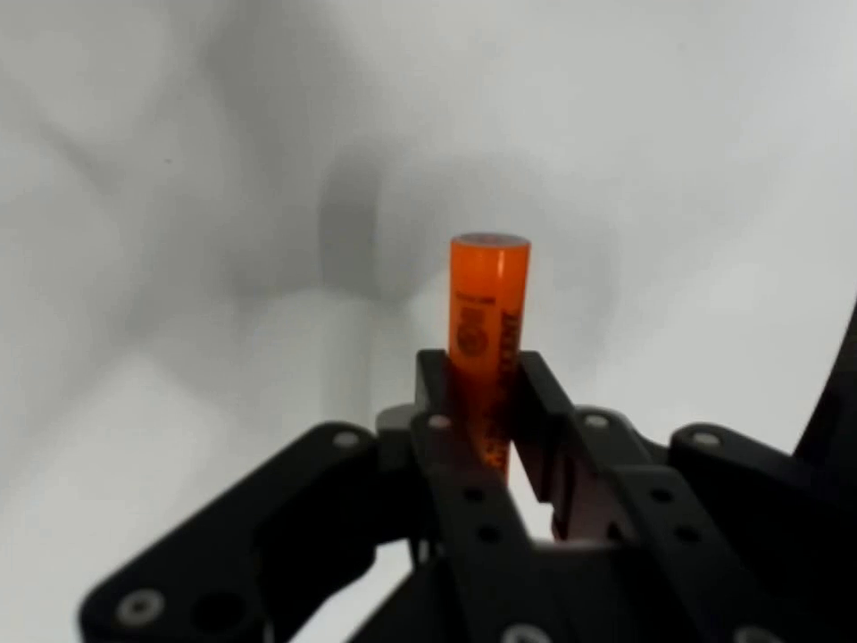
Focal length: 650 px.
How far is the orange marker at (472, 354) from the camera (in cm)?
15.3
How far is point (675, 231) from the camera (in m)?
0.24
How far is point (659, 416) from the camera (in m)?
0.26
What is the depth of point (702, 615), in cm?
7.3
